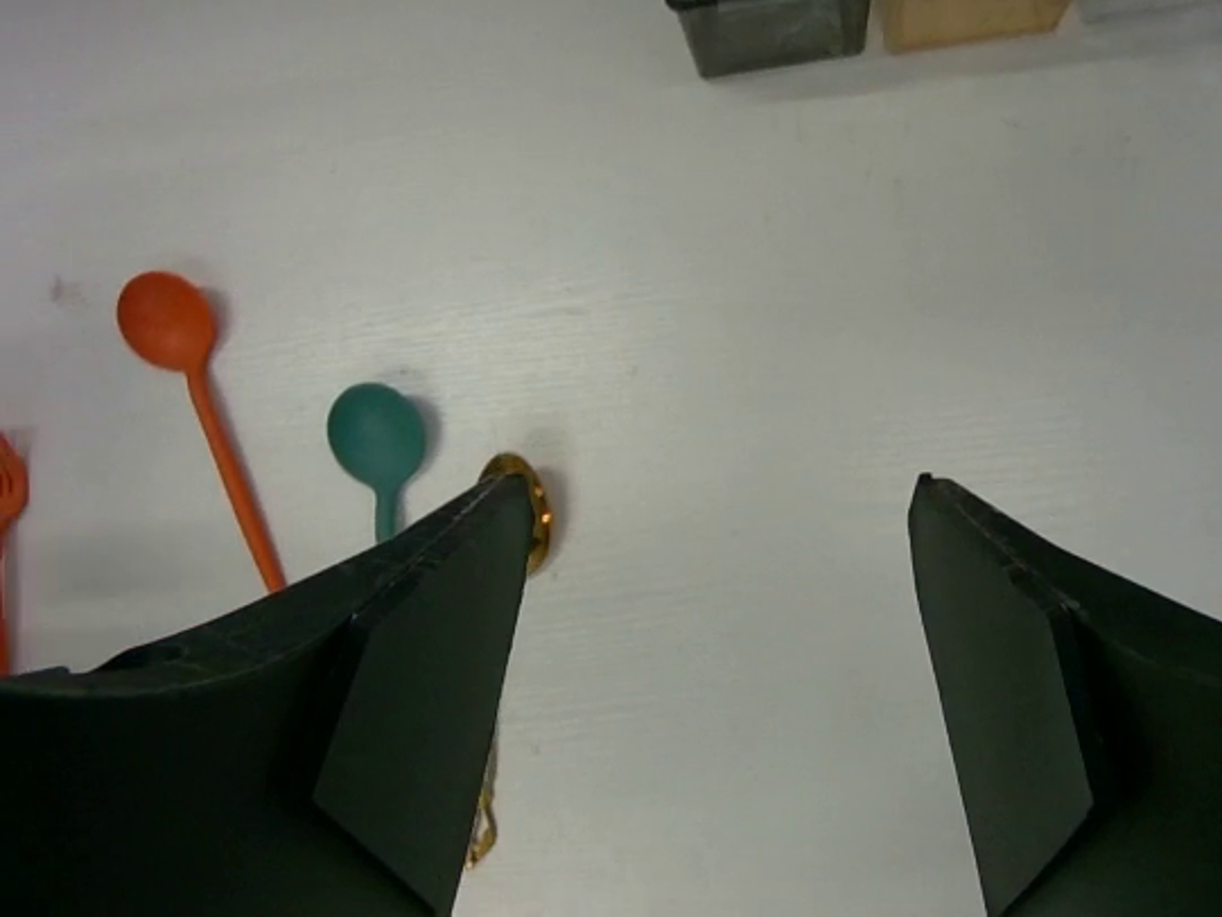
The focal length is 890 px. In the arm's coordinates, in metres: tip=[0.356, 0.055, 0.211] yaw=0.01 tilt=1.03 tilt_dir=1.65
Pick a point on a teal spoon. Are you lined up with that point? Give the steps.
Teal spoon: at (373, 425)
Where the gripper would land if lowered vertically: (778, 515)
Offset right in the picture ≈ -0.166 m
Offset up in the picture ≈ 0.037 m
Picture right, in the arm's axes = (cos(yaw), sin(yaw)) = (cos(0.01), sin(0.01)) = (1.000, 0.010)
Picture up, in the arm's axes = (-sin(yaw), cos(yaw)) = (-0.010, 1.000)
Move = offset right × picture right + offset up × picture up = -0.166 × (1.000, 0.010) + 0.037 × (-0.010, 1.000) = (-0.166, 0.035) m
Target = tip + move = (0.356, 0.055) + (-0.166, 0.035) = (0.190, 0.090) m
Distance to move = √((-0.166)² + 0.035²) = 0.170 m
Lined up (within 0.02 m)? 0.170 ≥ 0.02, so no
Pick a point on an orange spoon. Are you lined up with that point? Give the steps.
Orange spoon: at (163, 312)
Where the gripper would land if lowered vertically: (778, 515)
Offset right in the picture ≈ -0.266 m
Offset up in the picture ≈ 0.088 m
Picture right, in the arm's axes = (cos(yaw), sin(yaw)) = (cos(0.01), sin(0.01)) = (1.000, 0.010)
Picture up, in the arm's axes = (-sin(yaw), cos(yaw)) = (-0.010, 1.000)
Move = offset right × picture right + offset up × picture up = -0.266 × (1.000, 0.010) + 0.088 × (-0.010, 1.000) = (-0.267, 0.085) m
Target = tip + move = (0.356, 0.055) + (-0.267, 0.085) = (0.089, 0.140) m
Distance to move = √((-0.267)² + 0.085²) = 0.280 m
Lined up (within 0.02 m)? 0.280 ≥ 0.02, so no
